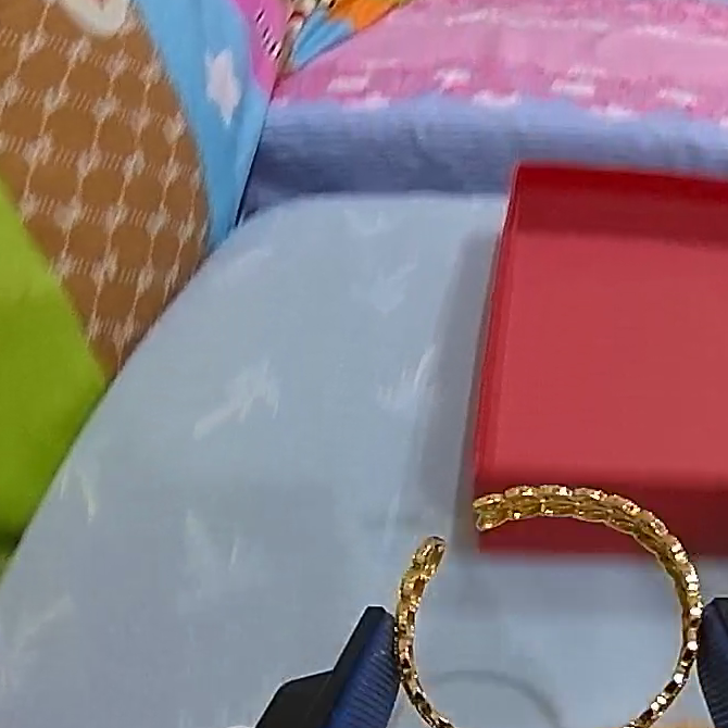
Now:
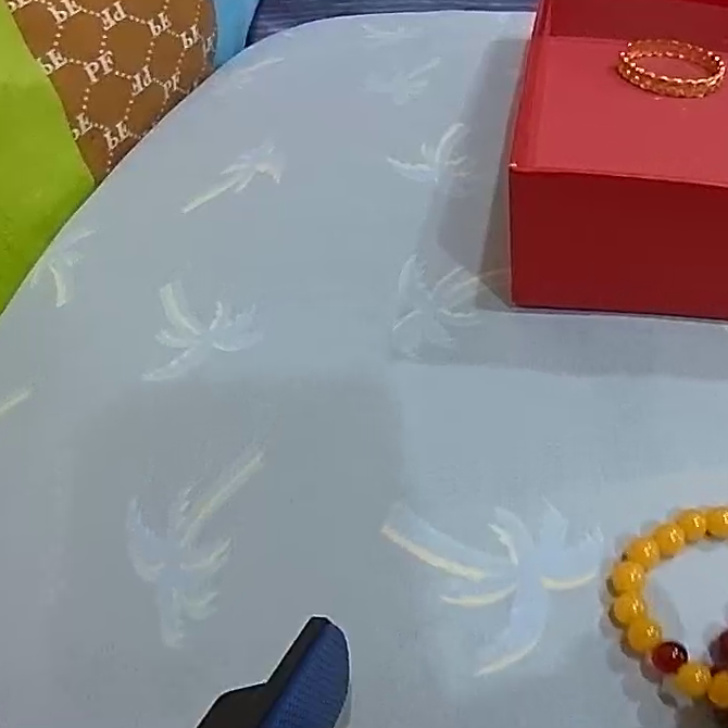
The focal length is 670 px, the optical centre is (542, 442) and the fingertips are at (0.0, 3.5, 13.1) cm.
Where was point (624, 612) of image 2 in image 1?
out of view
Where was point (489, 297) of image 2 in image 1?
[462, 540]
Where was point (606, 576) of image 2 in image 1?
out of view
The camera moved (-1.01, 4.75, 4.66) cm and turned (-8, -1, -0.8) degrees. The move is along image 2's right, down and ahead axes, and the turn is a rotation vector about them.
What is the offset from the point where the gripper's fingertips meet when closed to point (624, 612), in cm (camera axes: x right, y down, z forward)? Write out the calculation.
Match in image 1: out of view, so can't triangulate
Estimated depth ≈ 14.3 cm
Right of the camera = (x - centre x) * depth / focal length = (624 - 542) * 14.3 / 670 = 1.8 cm
Down from the camera = (y - centre y) * depth / focal length = (612 - 442) * 14.3 / 670 = 3.6 cm
From the fingertips = (right, down, depth) - fingertips = (1.8, 3.6, 14.3) - (0.0, 3.5, 13.1) = (1.8, 0.1, 1.2) cm
Between the fingers? maybe
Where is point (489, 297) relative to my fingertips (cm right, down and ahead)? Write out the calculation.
Match in image 1: (462, 540)
Lens distortion: small
Corrected for the turn = (462, 540) rotated by (8, 1, 0.8) degrees = (474, 445)
Disparity in y = 445 - 297 = 148 px
Pixels from centre = 445 - 442 = 3 px
Depth = (focal length * move down - pixels from centre * move ahead) / disparity = (670 * 4.75 - 3 * 4.66) / 148 = (3182.5 - 13.98) / 148 = 3168.52 / 148 = 21.4 cm
Right of the camera = (x - centre x) * depth / focal length = (489 - 542) * 21.4 / 670 = -1.7 cm
Down from the camera = (y - centre y) * depth / focal length = (297 - 442) * 21.4 / 670 = -4.6 cm
From the fingertips = (right, down, depth) - fingertips = (-1.7, -4.6, 21.4) - (0.0, 3.5, 13.1) = (-1.7, -8.1, 8.3) cm
Between the fingers? no
